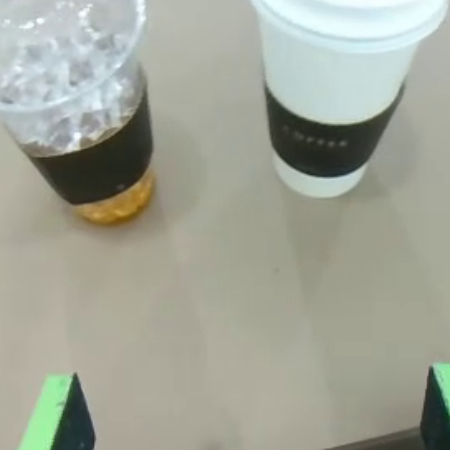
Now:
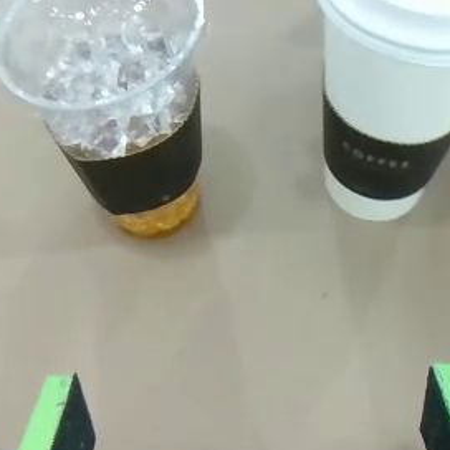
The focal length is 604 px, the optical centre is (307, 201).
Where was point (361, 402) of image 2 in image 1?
[317, 369]
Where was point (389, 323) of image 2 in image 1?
[340, 293]
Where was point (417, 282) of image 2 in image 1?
[365, 253]
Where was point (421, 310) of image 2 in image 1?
[369, 279]
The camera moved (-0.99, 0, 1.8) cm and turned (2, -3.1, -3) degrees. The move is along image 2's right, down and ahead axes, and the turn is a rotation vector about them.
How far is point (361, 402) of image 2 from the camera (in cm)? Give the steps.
Match in image 1: (317, 369)
Lens distortion: too large to triangulate
Depth by eye: about 28.0 cm
